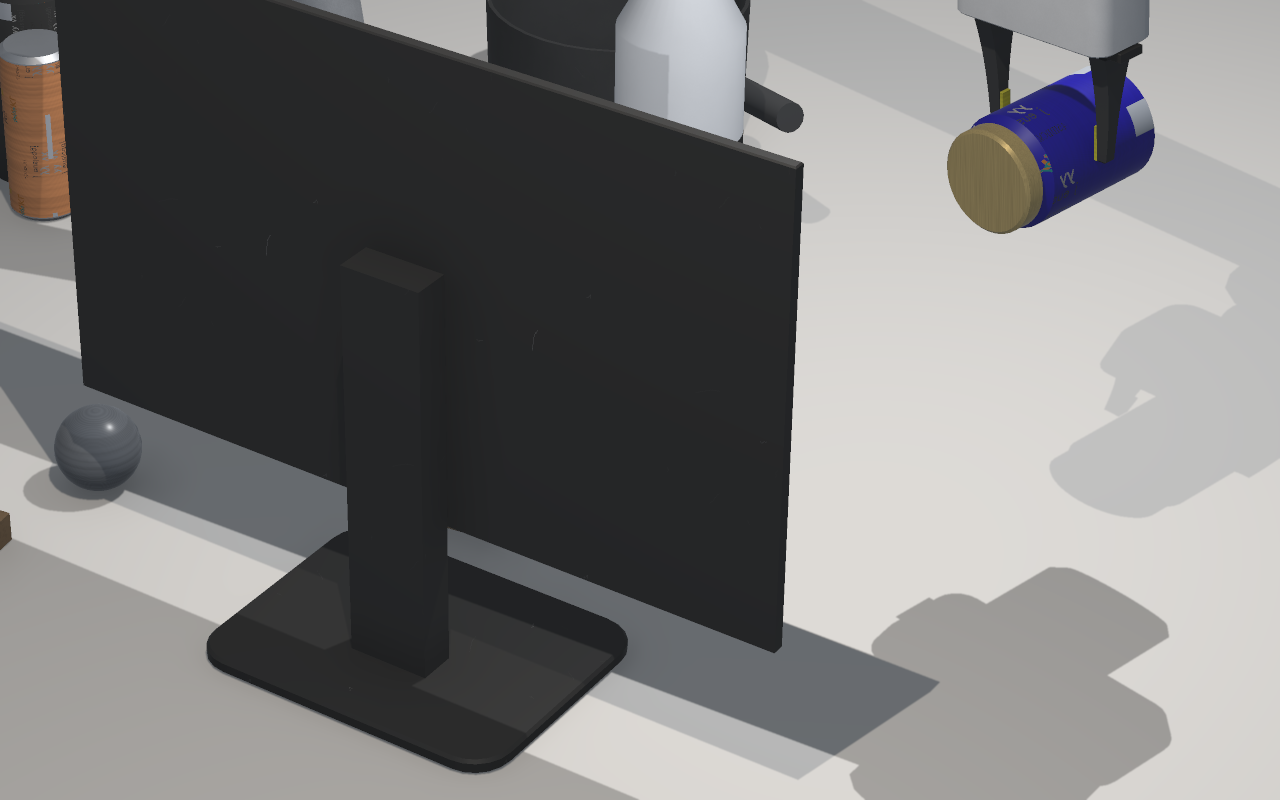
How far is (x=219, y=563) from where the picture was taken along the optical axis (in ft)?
7.755

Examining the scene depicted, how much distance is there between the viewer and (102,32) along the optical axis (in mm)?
2189

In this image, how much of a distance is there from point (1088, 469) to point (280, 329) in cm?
57.7

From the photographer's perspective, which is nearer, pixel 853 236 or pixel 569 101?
pixel 569 101

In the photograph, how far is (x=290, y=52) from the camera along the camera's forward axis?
6.928ft

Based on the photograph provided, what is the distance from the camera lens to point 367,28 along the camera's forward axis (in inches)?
81.66

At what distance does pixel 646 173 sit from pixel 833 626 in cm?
42.4

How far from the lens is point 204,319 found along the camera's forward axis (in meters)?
2.253

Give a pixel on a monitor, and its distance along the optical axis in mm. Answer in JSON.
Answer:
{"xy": [439, 346], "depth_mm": 2142}

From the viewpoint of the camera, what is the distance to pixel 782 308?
6.545 feet

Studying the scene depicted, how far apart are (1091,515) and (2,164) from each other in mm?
879

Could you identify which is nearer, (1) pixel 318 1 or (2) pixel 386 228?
(2) pixel 386 228

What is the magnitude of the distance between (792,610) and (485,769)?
25.1 cm

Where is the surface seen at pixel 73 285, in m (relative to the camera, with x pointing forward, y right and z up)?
(2.652, -0.403, 0.081)

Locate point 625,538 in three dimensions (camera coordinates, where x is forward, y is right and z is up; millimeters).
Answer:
(2138, -8, -79)

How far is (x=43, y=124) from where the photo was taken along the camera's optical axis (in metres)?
2.683

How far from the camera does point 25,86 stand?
2.666m

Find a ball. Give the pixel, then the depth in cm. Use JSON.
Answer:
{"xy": [98, 447], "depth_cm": 239.5}

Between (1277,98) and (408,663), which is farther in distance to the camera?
(1277,98)
